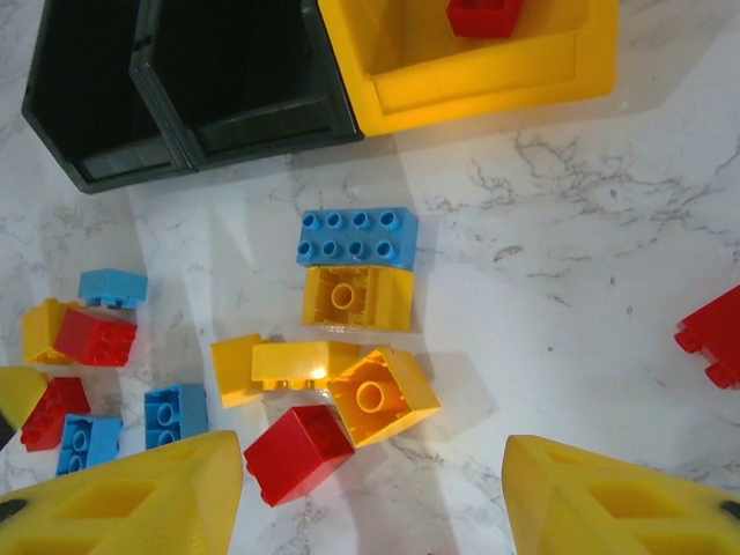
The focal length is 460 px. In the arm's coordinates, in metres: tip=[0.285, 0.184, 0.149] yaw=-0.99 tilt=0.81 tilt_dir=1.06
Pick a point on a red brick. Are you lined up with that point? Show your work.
Red brick: pixel (297, 451)
Going straight down, the gripper lands at: (501, 430)
Error right in the picture ≈ -0.090 m
Error up in the picture ≈ -0.011 m
Picture right, in the arm's axes = (cos(yaw), sin(yaw)) = (cos(-0.99), sin(-0.99)) = (0.549, -0.836)
Picture up, in the arm's axes = (-sin(yaw), cos(yaw)) = (0.836, 0.549)
Move = error right × picture right + error up × picture up = -0.090 × (0.549, -0.836) + (-0.011) × (0.836, 0.549) = (-0.059, 0.069) m
Target = tip + move = (0.285, 0.184) + (-0.059, 0.069) = (0.226, 0.253) m
Length of the move = √((-0.059)² + 0.069²) = 0.091 m
Lined up (within 0.02 m)? 0.091 ≥ 0.02, so no
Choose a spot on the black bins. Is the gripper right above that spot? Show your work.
Black bins: pixel (231, 69)
Going straight down, the gripper lands at: (501, 430)
Error right in the picture ≈ -0.159 m
Error up in the picture ≈ 0.233 m
Picture right, in the arm's axes = (cos(yaw), sin(yaw)) = (cos(-0.99), sin(-0.99)) = (0.549, -0.836)
Picture up, in the arm's axes = (-sin(yaw), cos(yaw)) = (0.836, 0.549)
Move = error right × picture right + error up × picture up = -0.159 × (0.549, -0.836) + 0.233 × (0.836, 0.549) = (0.107, 0.261) m
Target = tip + move = (0.285, 0.184) + (0.107, 0.261) = (0.392, 0.445) m
Length of the move = √(0.107² + 0.261²) = 0.282 m
Lined up (within 0.02 m)? 0.282 ≥ 0.02, so no
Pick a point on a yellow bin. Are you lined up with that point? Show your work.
Yellow bin: pixel (463, 69)
Going straight down, the gripper lands at: (501, 430)
Error right in the picture ≈ 0.003 m
Error up in the picture ≈ 0.160 m
Picture right, in the arm's axes = (cos(yaw), sin(yaw)) = (cos(-0.99), sin(-0.99)) = (0.549, -0.836)
Picture up, in the arm's axes = (-sin(yaw), cos(yaw)) = (0.836, 0.549)
Move = error right × picture right + error up × picture up = 0.003 × (0.549, -0.836) + 0.160 × (0.836, 0.549) = (0.135, 0.085) m
Target = tip + move = (0.285, 0.184) + (0.135, 0.085) = (0.420, 0.269) m
Length of the move = √(0.135² + 0.085²) = 0.160 m
Lined up (within 0.02 m)? 0.160 ≥ 0.02, so no
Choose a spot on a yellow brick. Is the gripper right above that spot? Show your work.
Yellow brick: pixel (382, 396)
Going straight down, the gripper lands at: (501, 430)
Error right in the picture ≈ -0.041 m
Error up in the picture ≈ 0.015 m
Picture right, in the arm's axes = (cos(yaw), sin(yaw)) = (cos(-0.99), sin(-0.99)) = (0.549, -0.836)
Picture up, in the arm's axes = (-sin(yaw), cos(yaw)) = (0.836, 0.549)
Move = error right × picture right + error up × picture up = -0.041 × (0.549, -0.836) + 0.015 × (0.836, 0.549) = (-0.010, 0.043) m
Target = tip + move = (0.285, 0.184) + (-0.010, 0.043) = (0.275, 0.227) m
Length of the move = √((-0.010)² + 0.043²) = 0.044 m
Lined up (within 0.02 m)? 0.044 ≥ 0.02, so no
